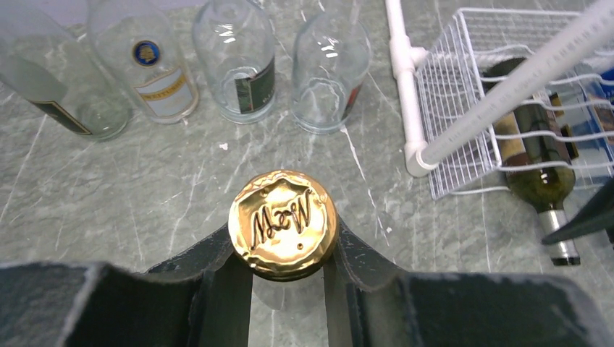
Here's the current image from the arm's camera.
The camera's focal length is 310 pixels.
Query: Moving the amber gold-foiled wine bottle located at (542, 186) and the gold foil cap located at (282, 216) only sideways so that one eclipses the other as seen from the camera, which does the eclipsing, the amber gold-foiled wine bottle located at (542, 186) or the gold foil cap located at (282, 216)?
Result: the gold foil cap
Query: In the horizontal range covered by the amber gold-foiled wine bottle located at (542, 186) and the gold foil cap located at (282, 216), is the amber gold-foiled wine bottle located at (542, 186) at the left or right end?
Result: right
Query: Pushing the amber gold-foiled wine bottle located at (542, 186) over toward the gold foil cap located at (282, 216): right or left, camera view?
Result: left
